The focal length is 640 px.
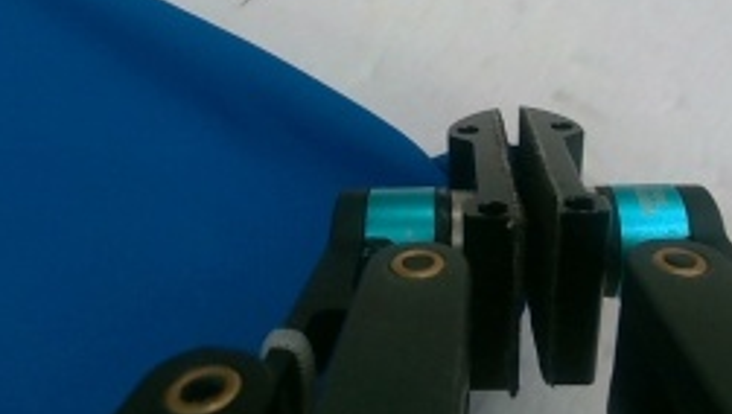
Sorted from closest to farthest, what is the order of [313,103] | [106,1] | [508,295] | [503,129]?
[508,295]
[503,129]
[313,103]
[106,1]

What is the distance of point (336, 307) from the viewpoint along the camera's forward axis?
0.076 m

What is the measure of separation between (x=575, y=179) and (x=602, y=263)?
1.2cm

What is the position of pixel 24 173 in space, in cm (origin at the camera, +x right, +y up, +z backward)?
(-7.6, 0.8, -15.3)

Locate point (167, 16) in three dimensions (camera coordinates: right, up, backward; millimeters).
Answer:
(-48, 48, -161)

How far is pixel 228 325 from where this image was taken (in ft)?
0.374

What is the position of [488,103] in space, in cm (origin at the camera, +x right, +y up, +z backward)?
(2.8, 2.3, -14.0)

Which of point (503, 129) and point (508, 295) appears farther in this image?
point (503, 129)

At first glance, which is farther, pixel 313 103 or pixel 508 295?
pixel 313 103

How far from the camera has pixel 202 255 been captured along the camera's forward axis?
5.29 inches

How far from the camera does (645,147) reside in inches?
5.02

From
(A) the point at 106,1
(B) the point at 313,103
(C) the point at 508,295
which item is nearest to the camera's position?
(C) the point at 508,295

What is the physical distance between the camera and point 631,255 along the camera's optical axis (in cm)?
7.2

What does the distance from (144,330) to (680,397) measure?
0.297ft

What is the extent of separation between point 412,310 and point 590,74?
0.309 feet

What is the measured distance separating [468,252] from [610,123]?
0.066 metres

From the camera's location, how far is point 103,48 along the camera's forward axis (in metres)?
0.163

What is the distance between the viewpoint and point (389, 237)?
0.284 ft

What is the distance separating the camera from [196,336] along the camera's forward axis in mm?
113

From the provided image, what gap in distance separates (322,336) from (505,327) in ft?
0.085

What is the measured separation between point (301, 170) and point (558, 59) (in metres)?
0.064

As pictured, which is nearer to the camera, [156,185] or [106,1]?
[156,185]

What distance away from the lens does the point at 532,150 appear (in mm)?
95
